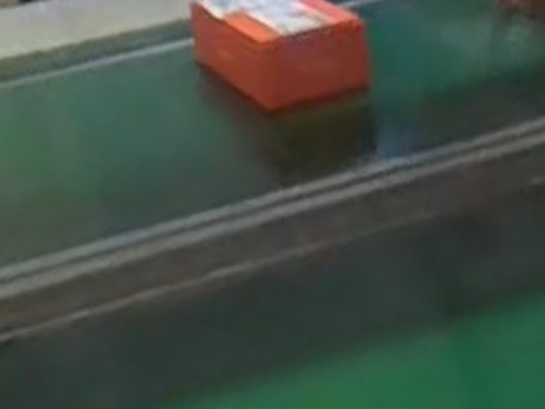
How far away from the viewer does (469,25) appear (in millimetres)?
1284

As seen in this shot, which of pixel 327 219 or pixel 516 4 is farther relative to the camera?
pixel 516 4

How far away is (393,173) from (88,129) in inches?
17.76

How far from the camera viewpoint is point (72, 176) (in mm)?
1249

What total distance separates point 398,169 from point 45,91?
468 millimetres

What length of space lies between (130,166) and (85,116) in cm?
6.5

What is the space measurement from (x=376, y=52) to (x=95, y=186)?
0.316 metres

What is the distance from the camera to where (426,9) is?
1.306 m

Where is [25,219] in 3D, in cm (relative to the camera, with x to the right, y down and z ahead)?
(-24.2, 1.5, 124.7)

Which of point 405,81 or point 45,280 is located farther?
point 405,81

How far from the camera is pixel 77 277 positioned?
0.821 metres

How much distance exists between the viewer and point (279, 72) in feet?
3.404

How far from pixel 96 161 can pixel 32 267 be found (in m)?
0.417

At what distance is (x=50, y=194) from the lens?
124.4 centimetres

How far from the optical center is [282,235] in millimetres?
831

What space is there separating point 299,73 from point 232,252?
0.267 metres

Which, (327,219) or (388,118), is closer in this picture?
(327,219)

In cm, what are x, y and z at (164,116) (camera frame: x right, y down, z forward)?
(-10.6, -8.6, 124.7)

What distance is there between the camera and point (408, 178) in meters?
0.858

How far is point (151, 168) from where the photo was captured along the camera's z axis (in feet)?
4.116

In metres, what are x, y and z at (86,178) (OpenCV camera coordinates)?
(-0.183, -0.026, 1.252)
